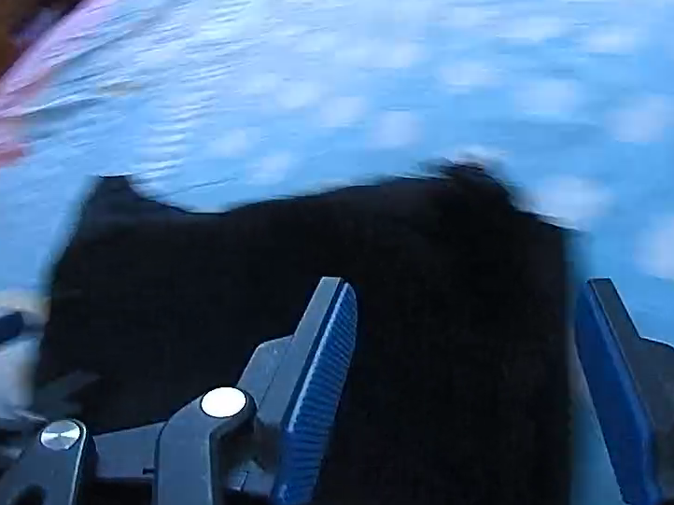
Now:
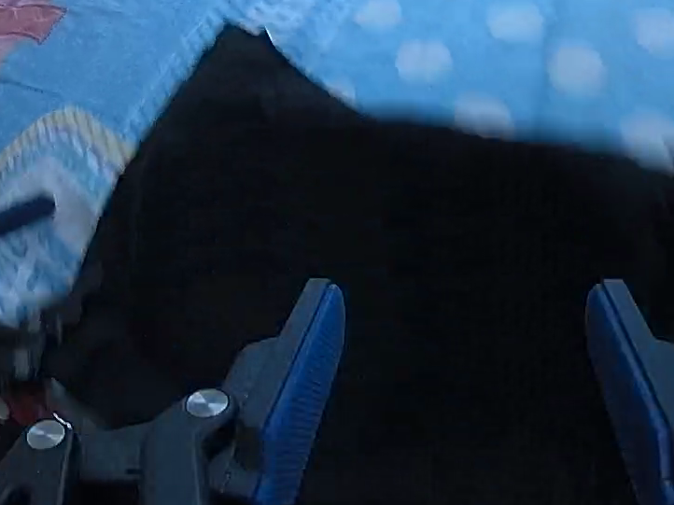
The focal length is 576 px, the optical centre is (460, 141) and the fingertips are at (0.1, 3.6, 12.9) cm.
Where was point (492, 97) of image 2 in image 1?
[328, 175]
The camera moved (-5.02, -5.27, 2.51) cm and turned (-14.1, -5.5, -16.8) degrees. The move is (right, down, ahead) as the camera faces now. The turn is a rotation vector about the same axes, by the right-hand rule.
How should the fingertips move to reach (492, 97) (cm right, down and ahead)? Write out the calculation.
Match in image 1: (328, 175)
Lens distortion: small
Corrected for the turn = (328, 175) rotated by (14.1, 5.5, 16.8) degrees = (399, 2)
Shift in y = 2 - 97 = -95 px
Pixels from centre = 2 - 141 = -139 px
Depth = (focal length · move down - pixels from centre · move ahead) / shift = (576 · (-5.27) - (-139) · 2.51) / (-95) = (-3035.52 - (-348.89)) / (-95) = -2686.63 / (-95) = 28.3 cm
Right of the camera = (x - centre x) · depth / focal length = (492 - 460) · 28.3 / 576 = 1.6 cm
Down from the camera = (y - centre y) · depth / focal length = (97 - 141) · 28.3 / 576 = -2.2 cm
Offset = (right, down, depth) - fingertips = (1.6, -2.2, 28.3) - (0.1, 3.6, 12.9) = (1.5, -5.8, 15.4) cm
Would the fingertips close on that exact spot? no
